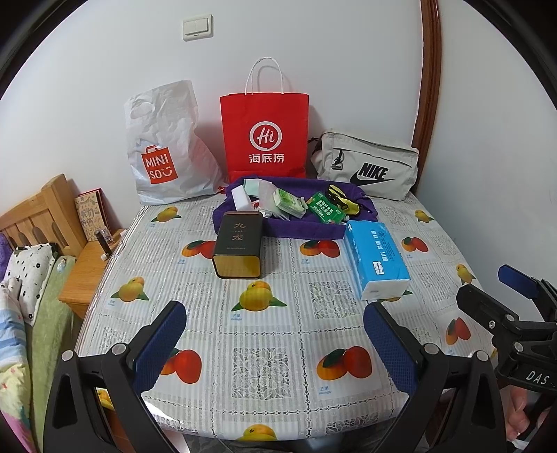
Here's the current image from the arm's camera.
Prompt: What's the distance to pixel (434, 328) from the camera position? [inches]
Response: 11.1 in.

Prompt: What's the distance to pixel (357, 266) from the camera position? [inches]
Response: 13.9 in.

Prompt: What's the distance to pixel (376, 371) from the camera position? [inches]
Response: 9.6 in.

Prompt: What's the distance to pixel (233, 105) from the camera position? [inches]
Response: 17.9 in.

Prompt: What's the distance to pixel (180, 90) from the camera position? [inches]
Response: 14.1 in.

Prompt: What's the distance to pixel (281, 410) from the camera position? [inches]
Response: 8.3 in.

